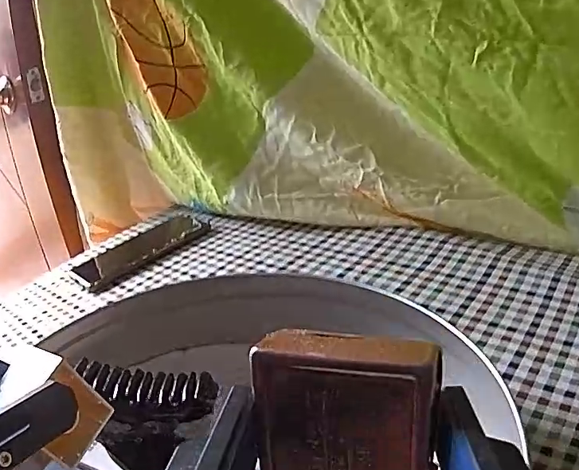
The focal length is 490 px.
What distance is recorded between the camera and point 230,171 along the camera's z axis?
20.50 inches

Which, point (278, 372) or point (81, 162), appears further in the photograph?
point (81, 162)

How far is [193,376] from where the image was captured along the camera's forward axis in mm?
212

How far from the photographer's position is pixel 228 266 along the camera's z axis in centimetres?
46.3

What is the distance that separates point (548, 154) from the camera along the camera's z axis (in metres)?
0.34

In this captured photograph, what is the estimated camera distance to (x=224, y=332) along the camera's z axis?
30.3 centimetres

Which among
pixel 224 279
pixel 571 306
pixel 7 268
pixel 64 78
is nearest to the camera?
pixel 224 279

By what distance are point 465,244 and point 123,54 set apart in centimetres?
44.6

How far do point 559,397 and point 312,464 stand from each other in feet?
0.68

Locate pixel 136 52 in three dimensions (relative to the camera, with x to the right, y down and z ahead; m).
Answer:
(-0.179, -0.210, 0.518)

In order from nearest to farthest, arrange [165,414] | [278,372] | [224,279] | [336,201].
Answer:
[278,372] → [165,414] → [224,279] → [336,201]

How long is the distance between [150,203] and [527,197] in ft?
1.61

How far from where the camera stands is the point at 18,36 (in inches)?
24.53

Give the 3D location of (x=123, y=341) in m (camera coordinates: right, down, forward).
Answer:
(-0.107, 0.066, 0.295)

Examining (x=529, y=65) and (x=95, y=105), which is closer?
(x=529, y=65)

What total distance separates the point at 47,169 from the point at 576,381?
75.1 cm

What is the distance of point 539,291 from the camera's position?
337 mm

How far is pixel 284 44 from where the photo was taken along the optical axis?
444 millimetres

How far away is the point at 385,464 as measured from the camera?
10.1cm

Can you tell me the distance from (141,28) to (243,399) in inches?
20.02

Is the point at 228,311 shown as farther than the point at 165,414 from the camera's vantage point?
Yes

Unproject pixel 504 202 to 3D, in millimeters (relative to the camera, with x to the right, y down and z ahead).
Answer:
(184, -30, 393)

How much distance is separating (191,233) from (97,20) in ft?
1.02
